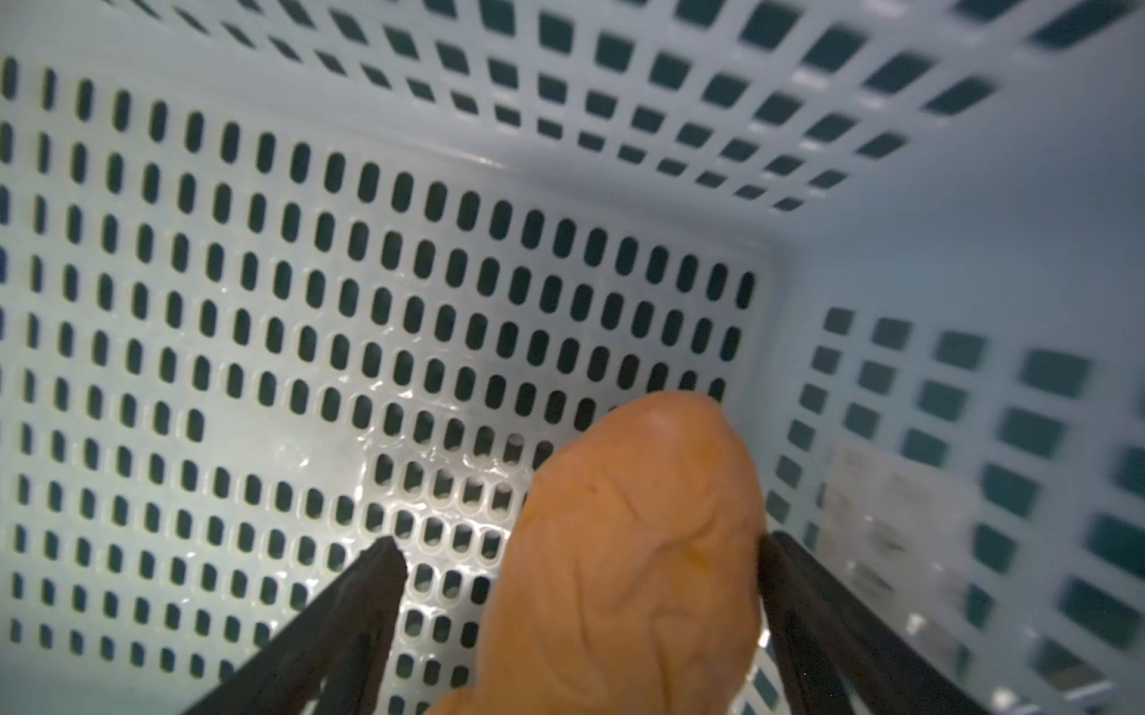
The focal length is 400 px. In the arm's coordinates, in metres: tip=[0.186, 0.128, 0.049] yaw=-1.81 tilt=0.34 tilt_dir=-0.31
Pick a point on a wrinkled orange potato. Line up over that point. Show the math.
Wrinkled orange potato: at (632, 557)
Going straight down, the gripper lands at: (573, 569)
Offset right in the picture ~ 0.012 m
Offset up in the picture ~ 0.009 m
Picture right, in the arm's axes = (cos(yaw), sin(yaw)) = (cos(-1.81), sin(-1.81)) = (-0.237, -0.972)
Picture up, in the arm's axes = (-sin(yaw), cos(yaw)) = (0.972, -0.237)
Move = offset right * picture right + offset up * picture up = 0.012 * (-0.237, -0.972) + 0.009 * (0.972, -0.237) = (0.006, -0.014) m
Goal = tip + move = (0.186, 0.128) + (0.006, -0.014) = (0.192, 0.114) m
Distance to move = sqrt(0.006**2 + (-0.014)**2) = 0.015 m
Lined up before the move (within 0.02 m)? 0.015 < 0.02, so yes
